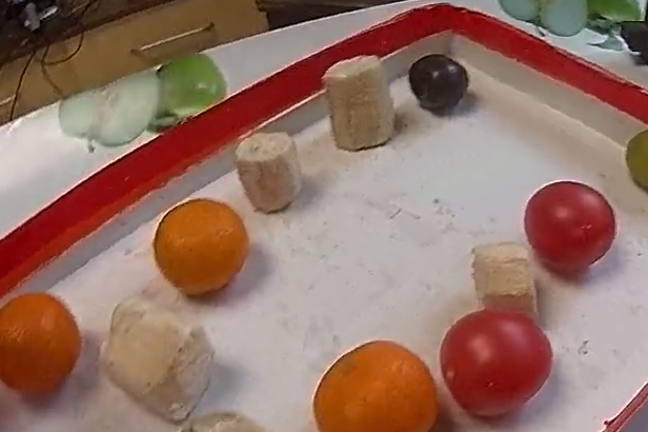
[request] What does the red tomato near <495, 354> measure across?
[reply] The red tomato near <495, 354>: about 3.3 cm.
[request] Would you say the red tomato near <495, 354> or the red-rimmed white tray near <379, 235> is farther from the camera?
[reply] That would be the red-rimmed white tray.
